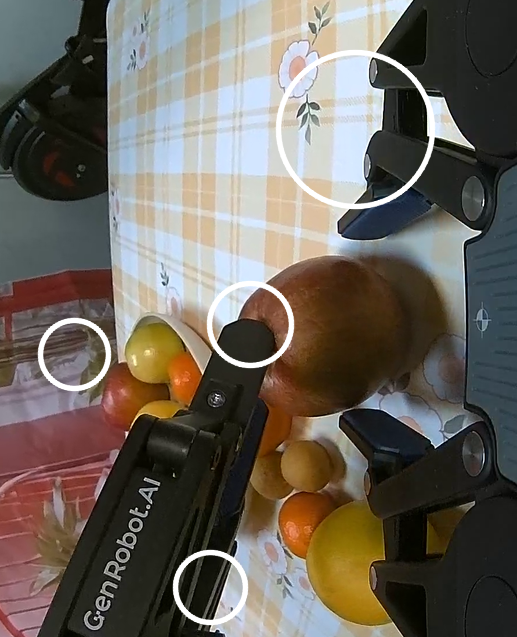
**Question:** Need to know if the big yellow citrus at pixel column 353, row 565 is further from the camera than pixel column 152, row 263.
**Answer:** Nope

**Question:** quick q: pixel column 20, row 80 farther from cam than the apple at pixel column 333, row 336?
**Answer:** Yep

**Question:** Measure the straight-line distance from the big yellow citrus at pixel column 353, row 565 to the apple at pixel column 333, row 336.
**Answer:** 10.0 centimeters

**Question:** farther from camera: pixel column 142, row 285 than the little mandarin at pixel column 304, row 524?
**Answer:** Yep

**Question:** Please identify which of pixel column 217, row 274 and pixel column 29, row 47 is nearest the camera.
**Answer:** Pixel column 217, row 274

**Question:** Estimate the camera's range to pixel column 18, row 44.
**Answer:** 100.3 centimeters

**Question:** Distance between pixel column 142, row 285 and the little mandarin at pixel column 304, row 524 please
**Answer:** 28.2 centimeters

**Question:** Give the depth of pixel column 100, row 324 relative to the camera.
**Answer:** 102.0 centimeters

